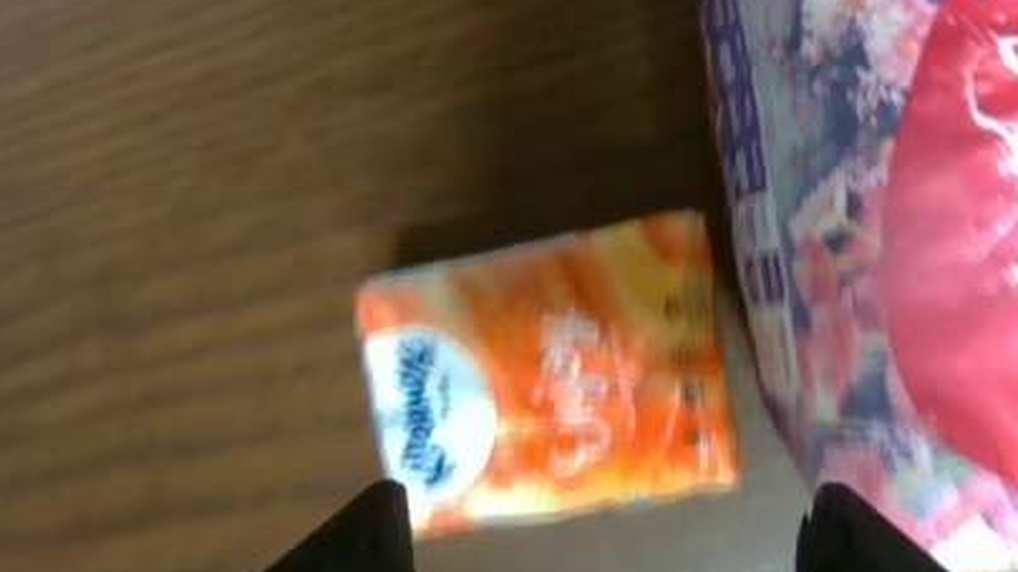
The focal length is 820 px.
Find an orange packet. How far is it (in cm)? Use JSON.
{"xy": [553, 414], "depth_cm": 16.0}
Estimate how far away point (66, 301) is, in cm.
20.7
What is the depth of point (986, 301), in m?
0.13
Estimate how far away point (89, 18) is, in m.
0.21
